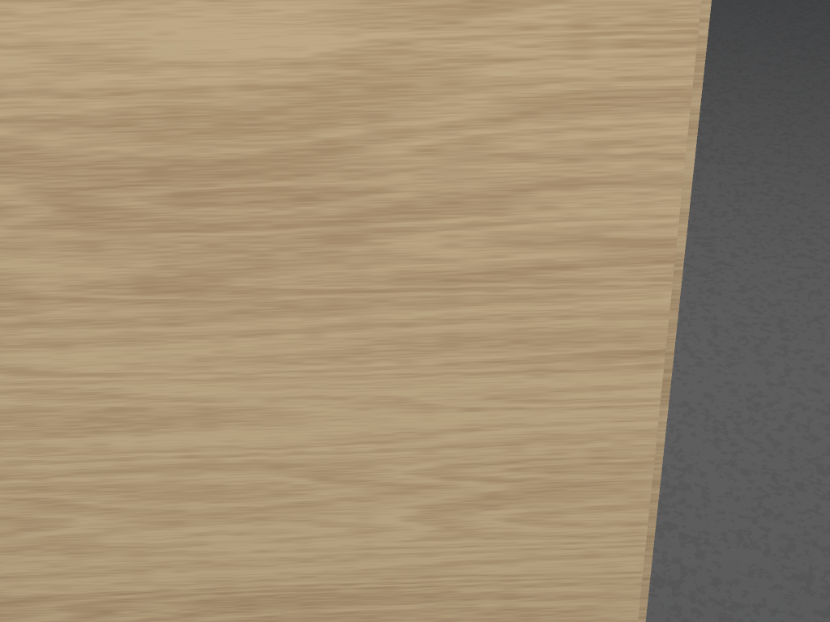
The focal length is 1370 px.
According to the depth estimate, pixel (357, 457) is 29.5 inches from the camera.
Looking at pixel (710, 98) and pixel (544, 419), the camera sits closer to pixel (544, 419).
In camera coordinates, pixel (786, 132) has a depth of 76.6 inches.
